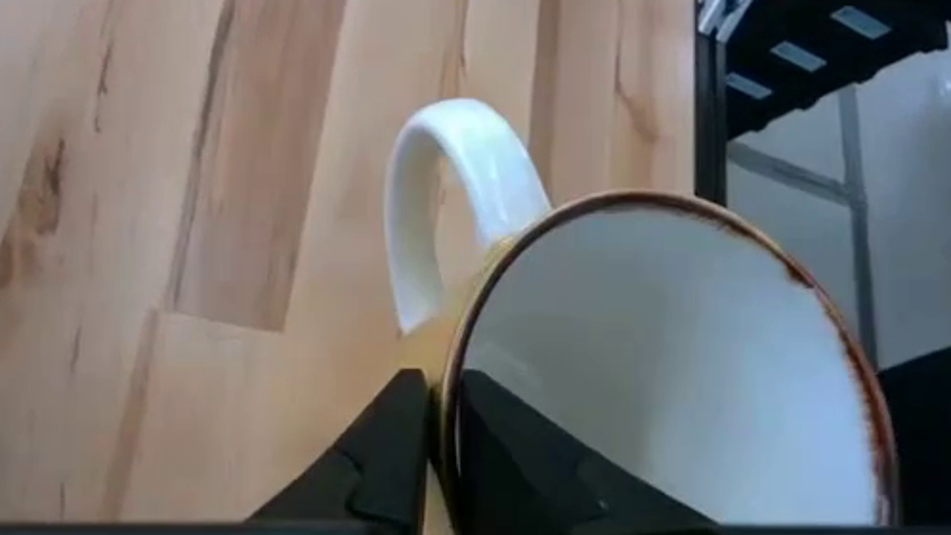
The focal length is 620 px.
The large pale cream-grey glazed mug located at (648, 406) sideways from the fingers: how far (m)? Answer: right by 0.044 metres
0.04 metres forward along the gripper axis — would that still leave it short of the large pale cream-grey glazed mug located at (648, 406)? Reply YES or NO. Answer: NO
